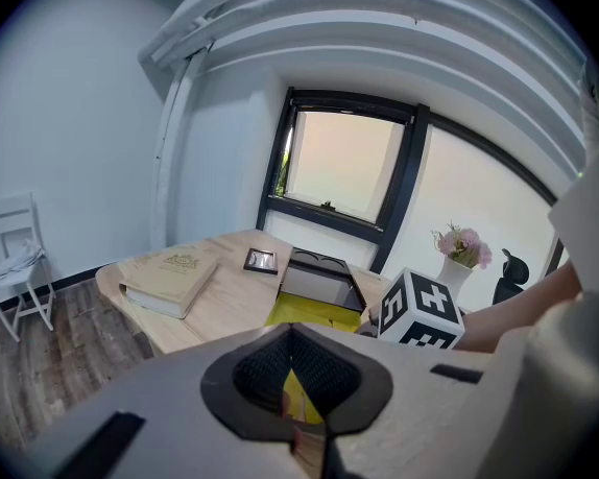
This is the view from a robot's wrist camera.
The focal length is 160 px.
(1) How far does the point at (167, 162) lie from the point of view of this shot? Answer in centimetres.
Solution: 90
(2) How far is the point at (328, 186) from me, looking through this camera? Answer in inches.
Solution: 47
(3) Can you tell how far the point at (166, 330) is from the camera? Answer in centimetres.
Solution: 20
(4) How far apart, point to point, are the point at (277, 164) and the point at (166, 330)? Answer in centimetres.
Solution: 117
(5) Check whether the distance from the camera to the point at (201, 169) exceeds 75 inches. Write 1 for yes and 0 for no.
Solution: 0
